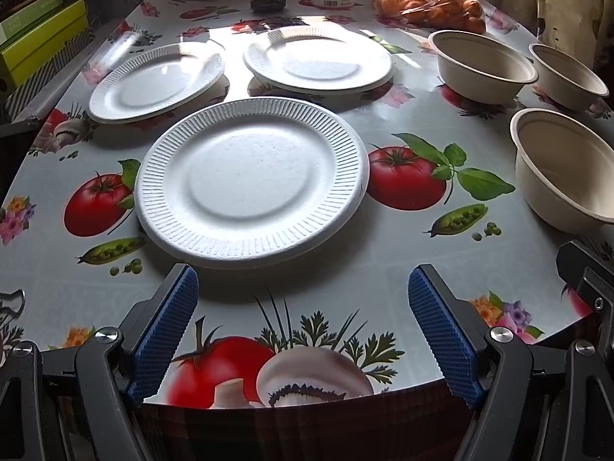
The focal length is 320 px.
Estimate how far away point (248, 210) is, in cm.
21.8
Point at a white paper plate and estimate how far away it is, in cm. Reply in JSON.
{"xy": [251, 182], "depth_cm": 23.6}
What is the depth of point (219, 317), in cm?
16.7
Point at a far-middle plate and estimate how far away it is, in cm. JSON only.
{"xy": [327, 58], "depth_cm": 37.3}
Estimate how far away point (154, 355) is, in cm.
7.2
